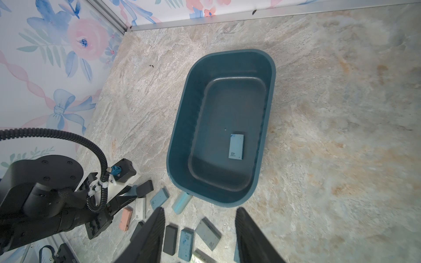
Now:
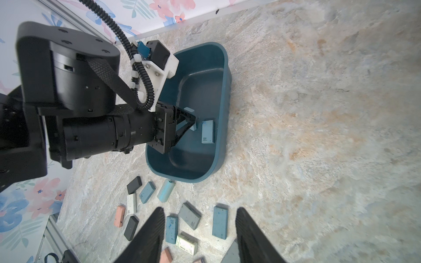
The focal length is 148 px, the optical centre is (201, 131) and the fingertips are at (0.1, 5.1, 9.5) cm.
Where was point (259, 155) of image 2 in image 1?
[296, 183]
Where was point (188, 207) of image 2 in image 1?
[206, 225]
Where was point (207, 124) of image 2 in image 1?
[237, 138]
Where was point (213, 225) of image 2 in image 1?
[235, 249]
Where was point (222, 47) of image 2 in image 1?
[269, 58]
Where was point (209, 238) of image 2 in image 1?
[229, 262]
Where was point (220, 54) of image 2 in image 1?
[264, 65]
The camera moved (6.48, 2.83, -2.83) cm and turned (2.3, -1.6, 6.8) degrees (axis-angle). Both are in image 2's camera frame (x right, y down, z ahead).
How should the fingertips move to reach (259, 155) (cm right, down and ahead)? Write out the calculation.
In image 1: (296, 183)
Lens distortion: small
Without the rotation = (296, 183) rotated by (-2.3, 1.6, -6.8) degrees = (309, 179)
Disparity in x = 309 - 259 = 50 px
Pixels from centre = 309 - 201 = 108 px
Depth = (focal length * move right - pixels from centre * move ahead) / disparity = (148 * 6.48 - 108 * (-2.83)) / 50 = (959.04 - (-305.64)) / 50 = 1264.68 / 50 = 25.3 cm
Right of the camera ~ 10.1 cm
Down from the camera ~ 3.8 cm
From the fingertips = (right, down, depth) - fingertips = (10.1, 3.8, 25.3) - (0.1, 5.1, 9.5) = (10.0, -1.3, 15.8) cm
Would the fingertips close on that exact spot? no
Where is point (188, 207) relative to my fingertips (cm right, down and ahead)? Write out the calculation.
In image 1: (206, 225)
Lens distortion: small
Without the rotation = (206, 225) rotated by (-2.3, 1.6, -6.8) degrees = (222, 232)
Disparity in x = 222 - 188 = 34 px
Pixels from centre = 222 - 201 = 21 px
Depth = (focal length * move right - pixels from centre * move ahead) / disparity = (148 * 6.48 - 21 * (-2.83)) / 34 = (959.04 - (-59.43)) / 34 = 1018.47 / 34 = 30.0 cm
Right of the camera ~ -2.6 cm
Down from the camera ~ 14.5 cm
From the fingertips = (right, down, depth) - fingertips = (-2.6, 14.5, 30.0) - (0.1, 5.1, 9.5) = (-2.7, 9.4, 20.5) cm
Would the fingertips close on that exact spot? no
